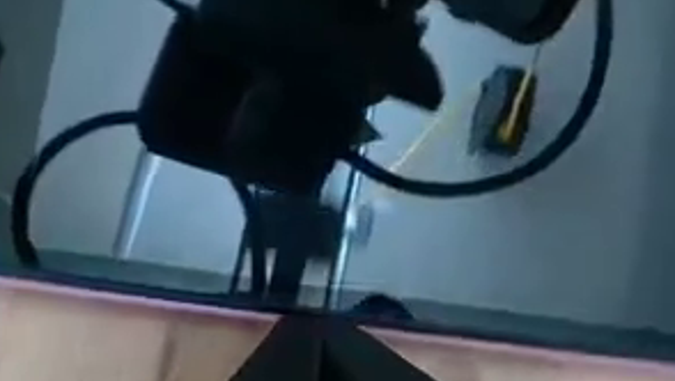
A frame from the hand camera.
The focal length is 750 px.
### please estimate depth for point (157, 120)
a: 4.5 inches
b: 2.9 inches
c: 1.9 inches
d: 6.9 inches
a

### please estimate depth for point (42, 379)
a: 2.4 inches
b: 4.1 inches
b

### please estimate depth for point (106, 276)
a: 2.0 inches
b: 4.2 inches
b

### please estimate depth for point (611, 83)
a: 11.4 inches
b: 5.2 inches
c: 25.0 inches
b

